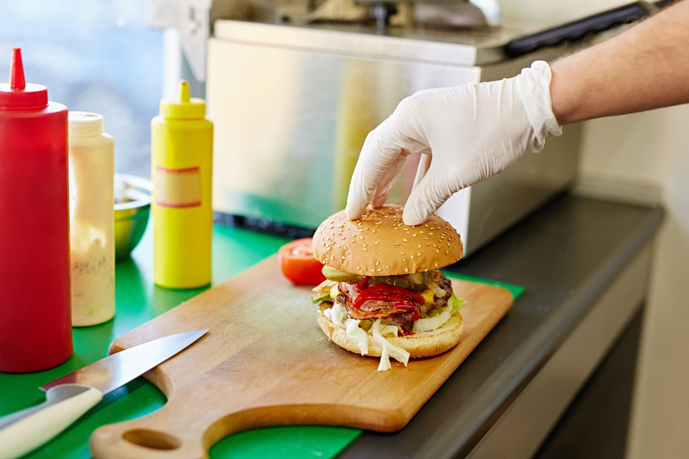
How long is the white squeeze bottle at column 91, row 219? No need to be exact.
Approximately 17 cm.
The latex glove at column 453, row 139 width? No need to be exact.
Approximately 8 cm.
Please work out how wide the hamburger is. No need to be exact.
Approximately 13 cm.
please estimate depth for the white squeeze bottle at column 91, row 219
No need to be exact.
Approximately 94 cm.
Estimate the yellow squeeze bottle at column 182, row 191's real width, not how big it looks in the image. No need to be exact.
Approximately 5 cm.
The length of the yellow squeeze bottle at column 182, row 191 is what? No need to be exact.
Approximately 18 cm.
